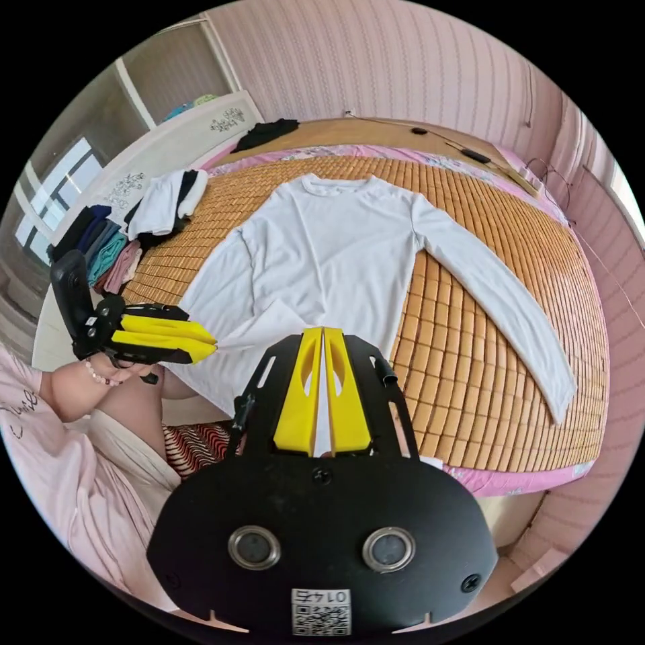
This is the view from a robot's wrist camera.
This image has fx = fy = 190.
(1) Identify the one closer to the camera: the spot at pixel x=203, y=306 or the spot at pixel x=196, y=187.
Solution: It looks like the spot at pixel x=203, y=306 is nearer.
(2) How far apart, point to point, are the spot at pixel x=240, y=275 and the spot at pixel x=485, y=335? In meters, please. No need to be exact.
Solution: Around 0.48m, point to point.
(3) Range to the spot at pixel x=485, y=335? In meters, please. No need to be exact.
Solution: Close to 0.24m.
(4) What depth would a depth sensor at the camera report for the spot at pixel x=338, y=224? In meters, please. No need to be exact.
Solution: Looks like 0.38m.
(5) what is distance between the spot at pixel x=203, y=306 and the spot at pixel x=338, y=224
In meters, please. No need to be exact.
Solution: Roughly 0.35m.
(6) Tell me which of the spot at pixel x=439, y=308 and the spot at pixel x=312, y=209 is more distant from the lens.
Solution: Probably the spot at pixel x=312, y=209.
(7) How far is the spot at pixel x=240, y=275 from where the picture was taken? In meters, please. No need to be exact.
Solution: The depth is 0.37m.
